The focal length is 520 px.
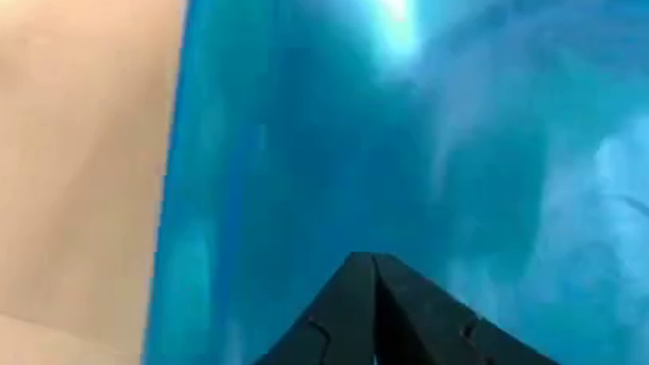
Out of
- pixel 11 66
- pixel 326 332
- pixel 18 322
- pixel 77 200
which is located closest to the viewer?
pixel 326 332

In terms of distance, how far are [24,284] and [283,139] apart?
9.3 cm

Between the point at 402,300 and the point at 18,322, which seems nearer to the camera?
the point at 402,300

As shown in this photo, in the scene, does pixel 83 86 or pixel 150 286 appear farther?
pixel 83 86

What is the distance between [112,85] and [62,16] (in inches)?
1.82

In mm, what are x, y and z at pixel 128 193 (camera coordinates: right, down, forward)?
(-67, 4, 174)

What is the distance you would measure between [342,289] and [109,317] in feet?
0.31

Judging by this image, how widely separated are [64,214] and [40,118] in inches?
1.70

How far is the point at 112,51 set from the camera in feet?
0.69

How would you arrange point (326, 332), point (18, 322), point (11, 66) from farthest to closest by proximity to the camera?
point (11, 66) > point (18, 322) > point (326, 332)

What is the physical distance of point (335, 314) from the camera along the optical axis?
0.247 ft

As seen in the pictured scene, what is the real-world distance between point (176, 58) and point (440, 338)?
18.3 centimetres

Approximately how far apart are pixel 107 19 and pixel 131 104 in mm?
52

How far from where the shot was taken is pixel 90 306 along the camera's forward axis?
150mm

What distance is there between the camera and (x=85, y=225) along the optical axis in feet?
0.54

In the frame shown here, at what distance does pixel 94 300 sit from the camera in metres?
0.15

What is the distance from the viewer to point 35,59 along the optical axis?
7.90 inches

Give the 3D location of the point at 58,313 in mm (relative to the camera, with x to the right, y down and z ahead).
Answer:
(-77, 38, 147)

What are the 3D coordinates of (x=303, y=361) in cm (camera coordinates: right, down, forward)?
(-0.3, 2.2, 6.2)

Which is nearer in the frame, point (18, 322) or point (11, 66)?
point (18, 322)

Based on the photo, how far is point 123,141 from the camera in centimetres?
18.7

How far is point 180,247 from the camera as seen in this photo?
165 mm

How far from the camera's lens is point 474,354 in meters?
0.06
